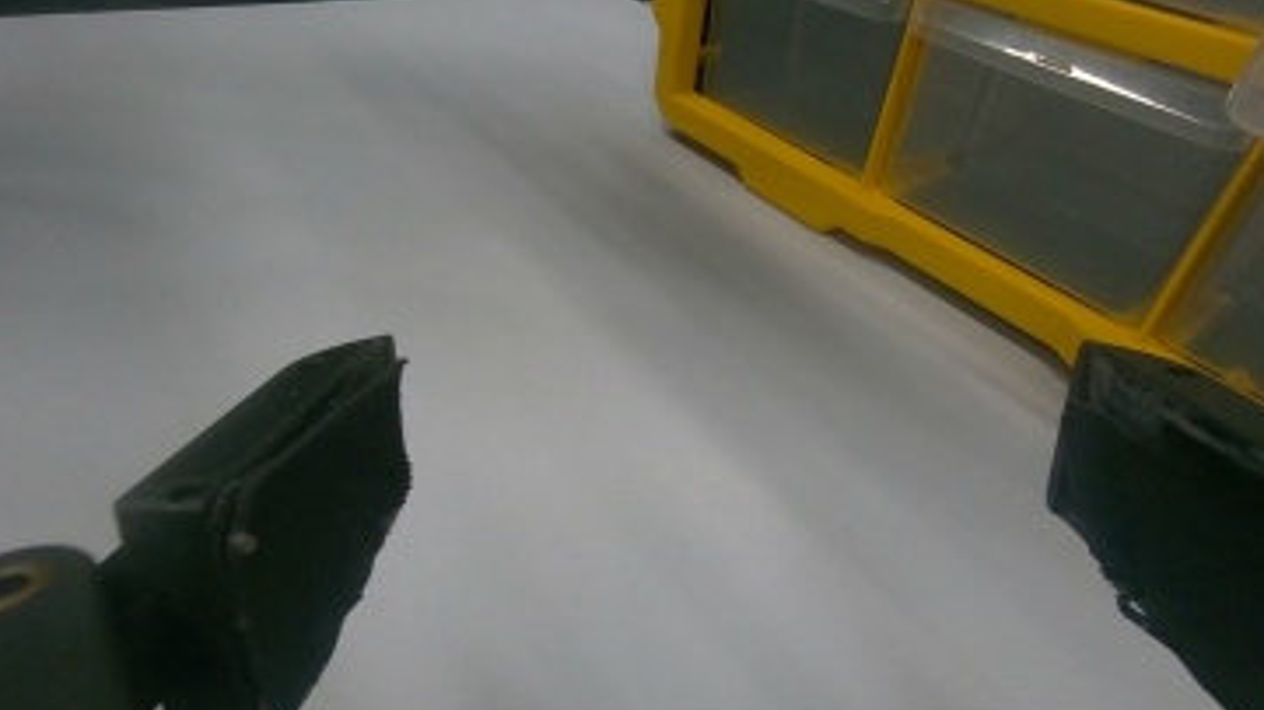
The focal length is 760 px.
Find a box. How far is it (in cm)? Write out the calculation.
Position in the image: (1069, 148)
Edge pixels: (907, 113), (1203, 212)
Size in pixels = sqrt((1203 - 907)^2 + (212 - 113)^2) = 312 px
Real size ≈ 10.8 cm
Depth = focal length * real size / size in pixels = 760 * 10.8 / 312 = 26.3 cm
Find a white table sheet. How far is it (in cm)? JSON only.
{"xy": [730, 554], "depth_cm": 20.0}
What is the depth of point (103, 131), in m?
0.36
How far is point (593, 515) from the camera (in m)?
0.21
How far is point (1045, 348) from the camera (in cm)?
28.8
